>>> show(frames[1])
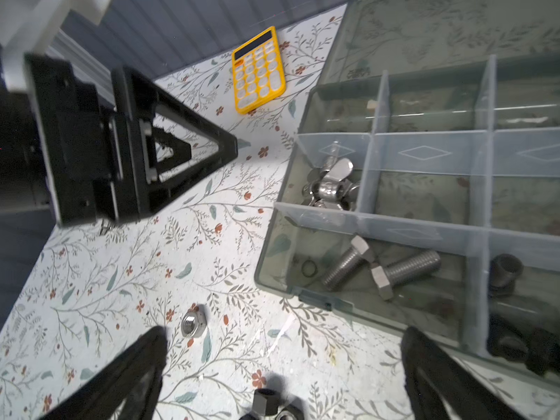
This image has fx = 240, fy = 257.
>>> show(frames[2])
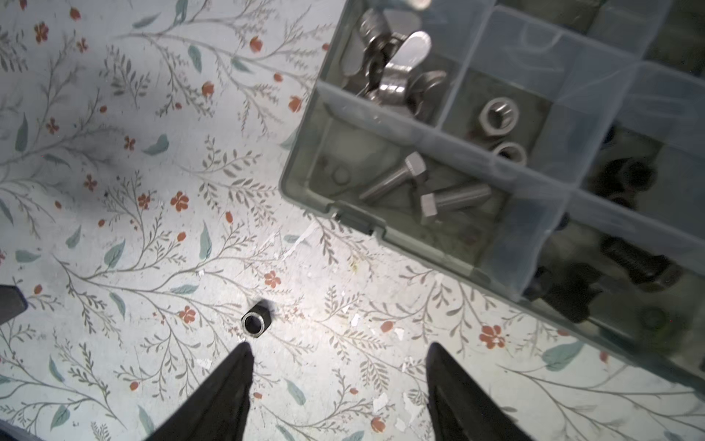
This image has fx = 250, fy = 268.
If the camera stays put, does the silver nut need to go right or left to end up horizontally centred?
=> left
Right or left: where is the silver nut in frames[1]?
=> left
